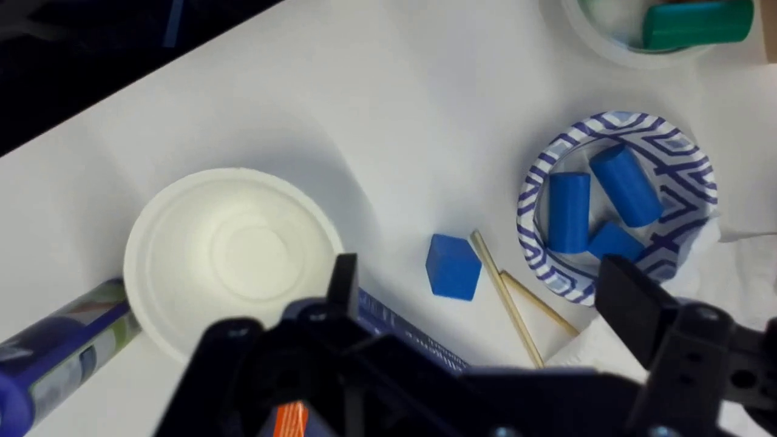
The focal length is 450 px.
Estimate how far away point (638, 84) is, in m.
0.347
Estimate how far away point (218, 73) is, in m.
0.337
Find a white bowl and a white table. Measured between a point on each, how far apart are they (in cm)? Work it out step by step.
White bowl: at (175, 237), depth: about 33.6 cm
White table: at (400, 108), depth: about 34.7 cm
Difference across the image: about 19.6 cm
Depth difference = 34.7 - 33.6 = 1.1 cm
Straight-line distance = sqrt(difference across the image^2 + depth difference^2) = sqrt(19.6^2 + 1.1^2) = 19.6 cm
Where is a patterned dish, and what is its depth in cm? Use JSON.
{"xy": [527, 213], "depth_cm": 33.6}
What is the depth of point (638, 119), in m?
0.317
